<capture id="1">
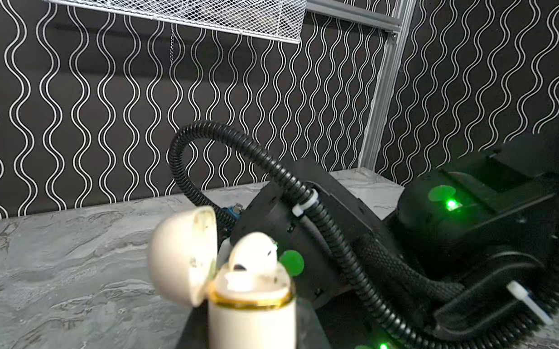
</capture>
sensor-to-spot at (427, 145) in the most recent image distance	86.1 cm.
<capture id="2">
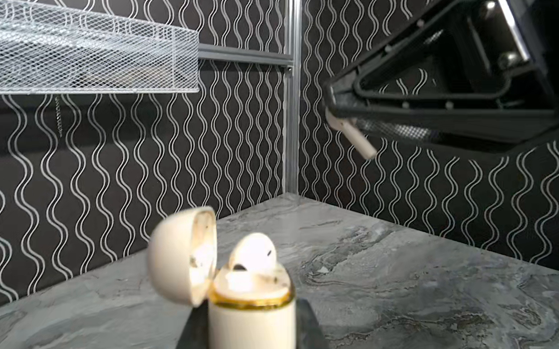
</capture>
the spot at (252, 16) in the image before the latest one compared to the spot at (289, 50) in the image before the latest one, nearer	The spot at (252, 16) in the image before the latest one.
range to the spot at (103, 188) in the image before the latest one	55.7 cm.
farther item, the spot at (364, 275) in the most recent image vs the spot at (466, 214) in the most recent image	The spot at (466, 214) in the most recent image.
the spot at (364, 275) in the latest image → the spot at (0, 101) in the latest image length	66.7 cm.
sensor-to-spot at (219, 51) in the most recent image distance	71.2 cm.
